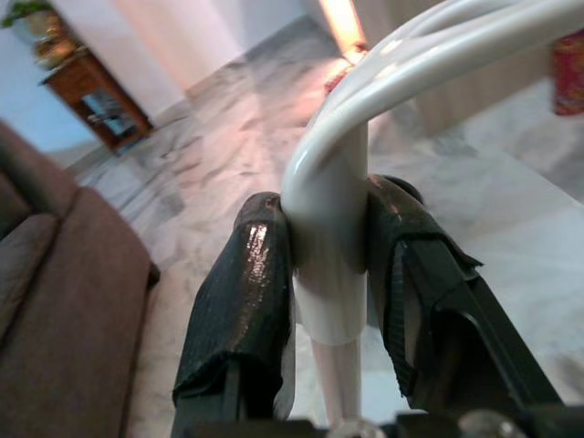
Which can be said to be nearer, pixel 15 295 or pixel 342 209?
pixel 342 209

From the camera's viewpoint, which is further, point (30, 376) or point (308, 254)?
point (30, 376)

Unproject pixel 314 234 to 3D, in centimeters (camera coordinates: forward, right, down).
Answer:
(8.4, 0.5, 0.5)

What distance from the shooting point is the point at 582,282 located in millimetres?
742

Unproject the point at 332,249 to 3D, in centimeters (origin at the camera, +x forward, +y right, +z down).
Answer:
(8.9, 1.0, 0.9)

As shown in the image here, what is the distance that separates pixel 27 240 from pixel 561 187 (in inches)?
50.01

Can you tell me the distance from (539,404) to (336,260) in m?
0.048

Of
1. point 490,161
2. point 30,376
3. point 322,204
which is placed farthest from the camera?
point 490,161

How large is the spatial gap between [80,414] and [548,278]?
1.054 metres

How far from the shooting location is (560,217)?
808 millimetres

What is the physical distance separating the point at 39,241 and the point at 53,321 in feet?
0.676

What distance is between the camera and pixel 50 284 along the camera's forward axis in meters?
0.876

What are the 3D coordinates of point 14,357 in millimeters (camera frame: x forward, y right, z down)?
(769, -582, 300)

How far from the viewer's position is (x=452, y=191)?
964 mm

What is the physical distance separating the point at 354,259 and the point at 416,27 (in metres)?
0.054

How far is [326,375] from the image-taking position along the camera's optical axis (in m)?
0.129

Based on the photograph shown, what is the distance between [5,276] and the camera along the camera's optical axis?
2.700 feet

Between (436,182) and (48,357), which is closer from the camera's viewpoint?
(48,357)

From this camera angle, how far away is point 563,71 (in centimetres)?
88.3

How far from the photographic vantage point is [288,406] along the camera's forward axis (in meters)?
0.069

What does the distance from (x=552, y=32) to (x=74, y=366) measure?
3.355 ft

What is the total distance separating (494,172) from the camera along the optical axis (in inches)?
37.07

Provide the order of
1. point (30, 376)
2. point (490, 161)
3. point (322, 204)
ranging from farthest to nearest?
1. point (490, 161)
2. point (30, 376)
3. point (322, 204)
